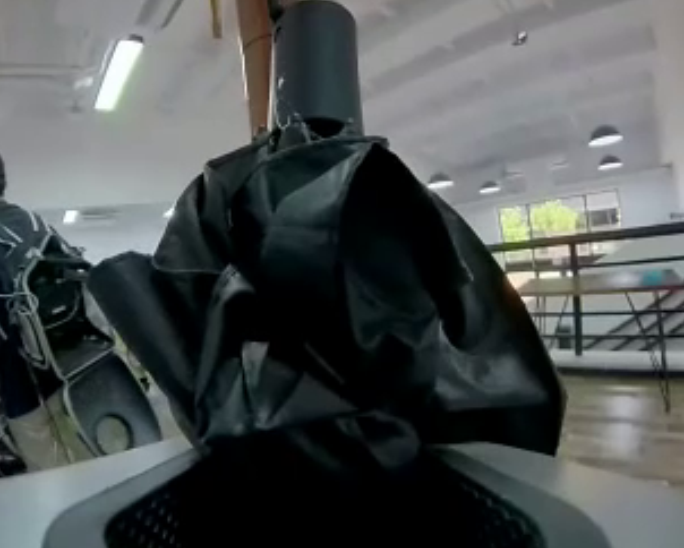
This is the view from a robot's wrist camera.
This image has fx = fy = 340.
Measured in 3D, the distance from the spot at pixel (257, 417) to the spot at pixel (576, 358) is 2932 mm.
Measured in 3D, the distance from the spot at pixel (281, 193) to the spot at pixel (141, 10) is 2449 mm.
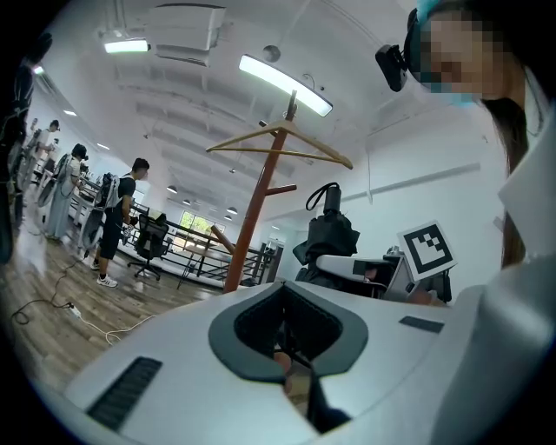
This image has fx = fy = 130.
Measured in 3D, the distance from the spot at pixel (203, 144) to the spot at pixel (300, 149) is 2802 mm.
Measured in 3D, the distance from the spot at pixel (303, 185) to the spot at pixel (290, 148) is 907 mm.
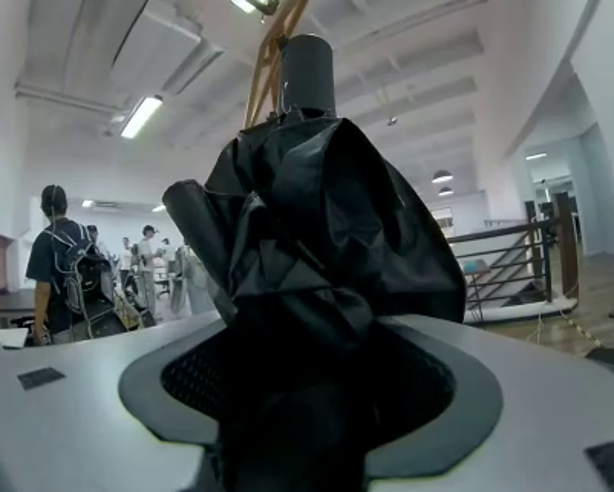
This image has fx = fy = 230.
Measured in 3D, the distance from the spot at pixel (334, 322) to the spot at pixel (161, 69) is 2388 mm.
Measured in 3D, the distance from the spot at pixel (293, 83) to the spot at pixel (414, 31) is 3269 mm.
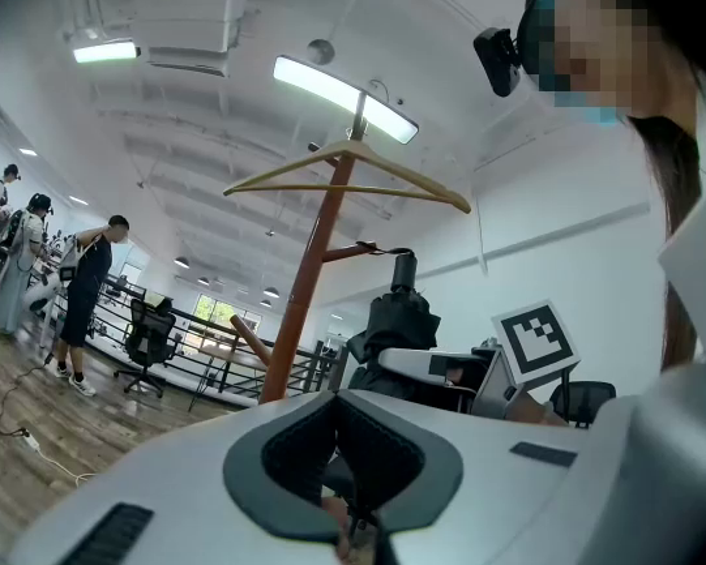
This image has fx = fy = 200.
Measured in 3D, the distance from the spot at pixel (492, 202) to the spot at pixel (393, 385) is 1970 mm.
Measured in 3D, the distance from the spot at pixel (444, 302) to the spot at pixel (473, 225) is 737 mm.
